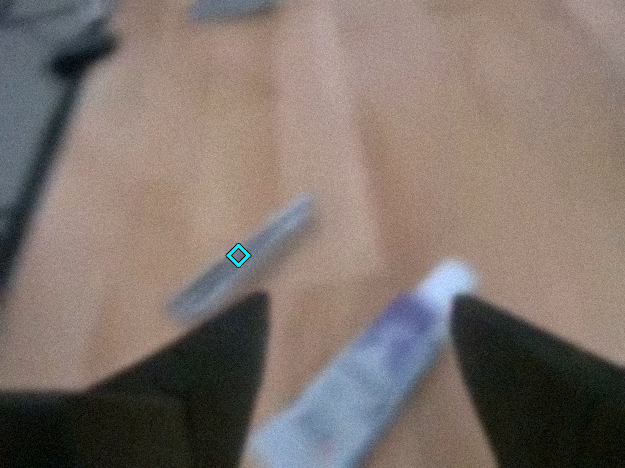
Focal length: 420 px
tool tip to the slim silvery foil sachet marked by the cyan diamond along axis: 0.081 m.
